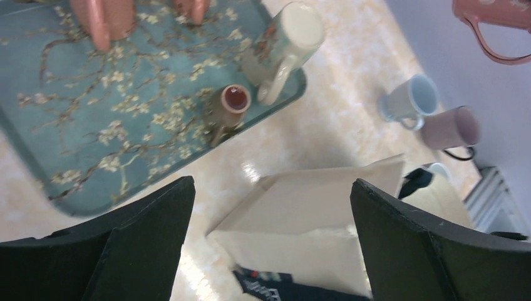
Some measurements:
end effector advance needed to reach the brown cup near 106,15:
0.280 m
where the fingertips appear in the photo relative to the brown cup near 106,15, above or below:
Below
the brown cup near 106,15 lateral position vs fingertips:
0.216 m to the left
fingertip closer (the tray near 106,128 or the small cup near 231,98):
The small cup
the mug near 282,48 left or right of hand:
Right
